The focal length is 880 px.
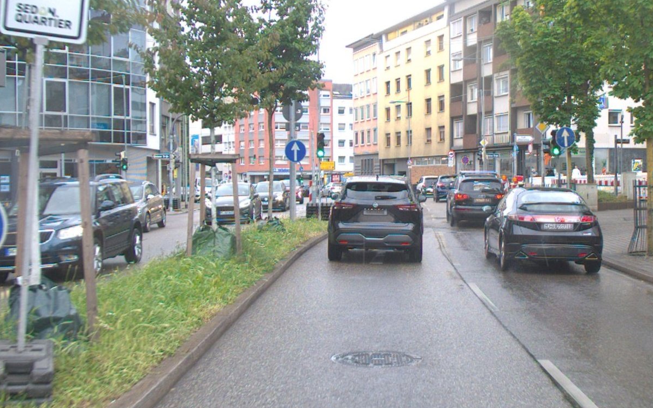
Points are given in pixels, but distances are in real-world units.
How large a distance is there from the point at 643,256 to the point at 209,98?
905 centimetres

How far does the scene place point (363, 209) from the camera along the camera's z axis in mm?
16232

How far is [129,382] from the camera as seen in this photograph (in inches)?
243

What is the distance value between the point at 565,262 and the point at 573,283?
123 centimetres

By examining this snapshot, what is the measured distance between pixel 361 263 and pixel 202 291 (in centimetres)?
687

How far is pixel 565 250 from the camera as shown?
47.6ft

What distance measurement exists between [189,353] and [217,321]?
5.13 feet

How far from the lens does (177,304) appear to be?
9.25 meters

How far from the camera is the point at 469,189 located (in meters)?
28.7

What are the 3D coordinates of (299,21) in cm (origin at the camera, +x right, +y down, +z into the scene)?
(-59, -388, 1971)

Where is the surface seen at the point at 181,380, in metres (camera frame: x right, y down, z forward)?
(-1.07, 1.25, 6.68)

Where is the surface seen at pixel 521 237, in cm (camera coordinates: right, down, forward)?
(326, 54, 1462)

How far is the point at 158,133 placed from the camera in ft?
188

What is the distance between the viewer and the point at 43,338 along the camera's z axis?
19.2 feet

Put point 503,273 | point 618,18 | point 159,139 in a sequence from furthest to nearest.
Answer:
point 159,139 > point 618,18 > point 503,273

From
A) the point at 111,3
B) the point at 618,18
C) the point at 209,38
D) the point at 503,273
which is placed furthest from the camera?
the point at 618,18

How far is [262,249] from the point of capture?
561 inches

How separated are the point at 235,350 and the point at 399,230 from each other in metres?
8.47

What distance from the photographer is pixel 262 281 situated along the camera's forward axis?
1247 cm

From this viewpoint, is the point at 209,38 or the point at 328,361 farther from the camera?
the point at 209,38

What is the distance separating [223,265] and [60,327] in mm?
6341

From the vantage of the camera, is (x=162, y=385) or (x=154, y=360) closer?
(x=162, y=385)

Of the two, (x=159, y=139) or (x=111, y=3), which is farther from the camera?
(x=159, y=139)
